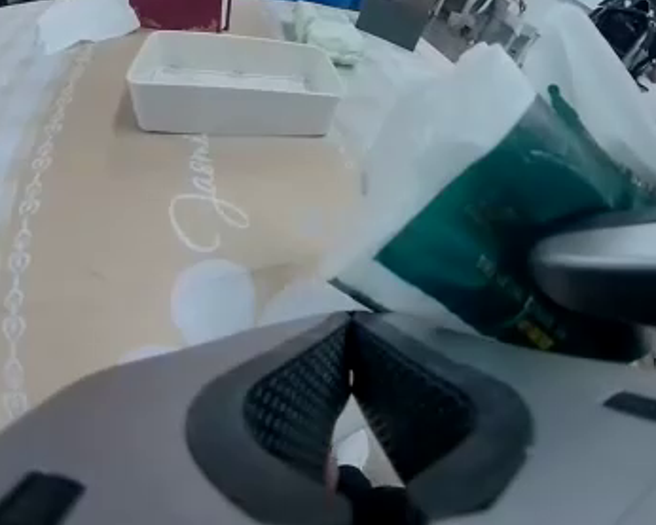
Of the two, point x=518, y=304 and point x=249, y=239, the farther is point x=249, y=239.
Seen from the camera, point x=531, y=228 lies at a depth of 9cm.
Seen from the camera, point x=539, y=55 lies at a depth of 7cm.
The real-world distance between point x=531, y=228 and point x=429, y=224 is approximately 4cm.
